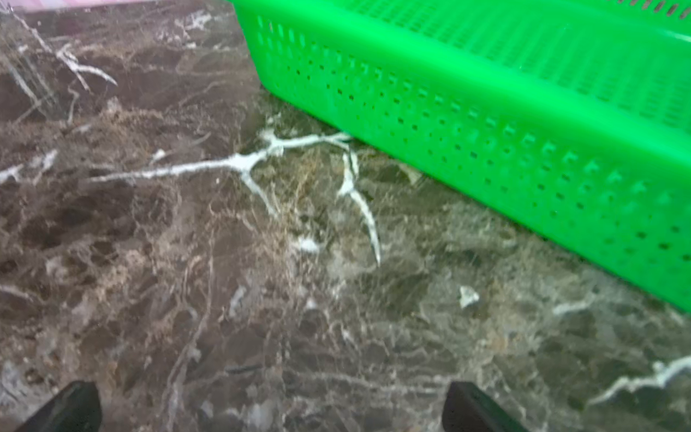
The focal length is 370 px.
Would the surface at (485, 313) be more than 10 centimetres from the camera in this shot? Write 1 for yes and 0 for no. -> 1
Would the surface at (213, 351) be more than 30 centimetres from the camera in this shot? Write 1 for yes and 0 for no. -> 0
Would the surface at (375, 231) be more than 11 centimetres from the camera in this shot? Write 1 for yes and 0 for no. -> 1
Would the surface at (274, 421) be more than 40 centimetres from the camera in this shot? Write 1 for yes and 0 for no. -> 0
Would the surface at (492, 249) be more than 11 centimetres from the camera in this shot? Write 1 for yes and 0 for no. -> 1
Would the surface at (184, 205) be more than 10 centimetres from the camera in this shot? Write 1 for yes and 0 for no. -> 1
